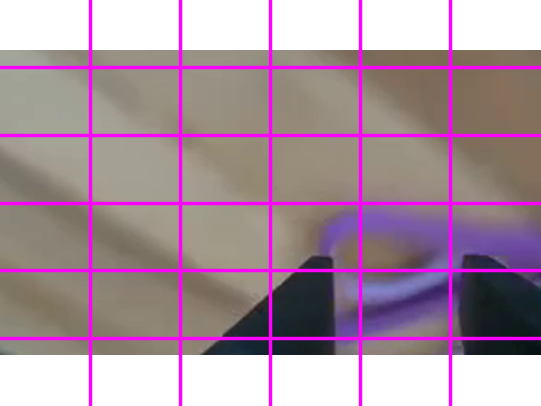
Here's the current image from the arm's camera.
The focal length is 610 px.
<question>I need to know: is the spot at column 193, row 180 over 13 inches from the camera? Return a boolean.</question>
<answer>False</answer>
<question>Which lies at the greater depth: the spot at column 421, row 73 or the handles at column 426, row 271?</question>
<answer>The handles at column 426, row 271.</answer>
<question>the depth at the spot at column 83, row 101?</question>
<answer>7.1 inches.</answer>
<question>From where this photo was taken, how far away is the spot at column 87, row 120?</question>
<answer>7.3 inches.</answer>
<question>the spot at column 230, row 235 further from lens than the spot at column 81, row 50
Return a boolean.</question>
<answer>True</answer>
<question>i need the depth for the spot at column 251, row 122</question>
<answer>6.9 inches.</answer>
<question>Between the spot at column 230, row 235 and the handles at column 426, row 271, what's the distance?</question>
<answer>2.6 inches.</answer>
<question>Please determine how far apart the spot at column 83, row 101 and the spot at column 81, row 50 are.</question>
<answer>0.6 inches.</answer>
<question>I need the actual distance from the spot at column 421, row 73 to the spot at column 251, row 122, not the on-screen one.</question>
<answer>2.0 inches.</answer>
